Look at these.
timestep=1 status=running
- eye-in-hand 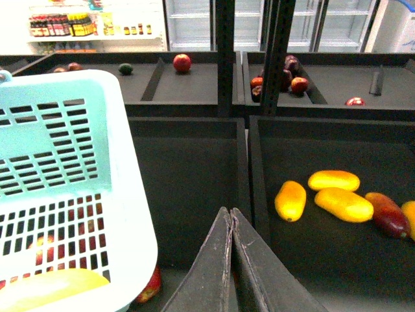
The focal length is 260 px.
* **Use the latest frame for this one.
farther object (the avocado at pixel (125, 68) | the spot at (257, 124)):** the avocado at pixel (125, 68)
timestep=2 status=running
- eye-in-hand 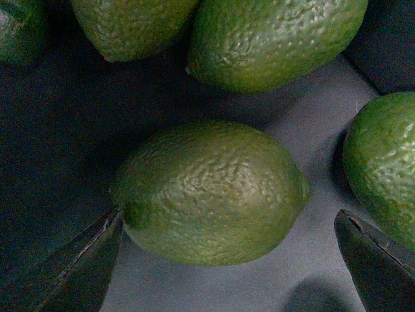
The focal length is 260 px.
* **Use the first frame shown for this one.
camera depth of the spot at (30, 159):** 35.0 cm
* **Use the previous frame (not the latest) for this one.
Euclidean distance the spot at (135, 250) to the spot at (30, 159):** 26.6 cm
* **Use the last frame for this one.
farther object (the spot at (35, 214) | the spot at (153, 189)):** the spot at (35, 214)
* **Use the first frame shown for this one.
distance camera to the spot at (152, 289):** 43.0 cm
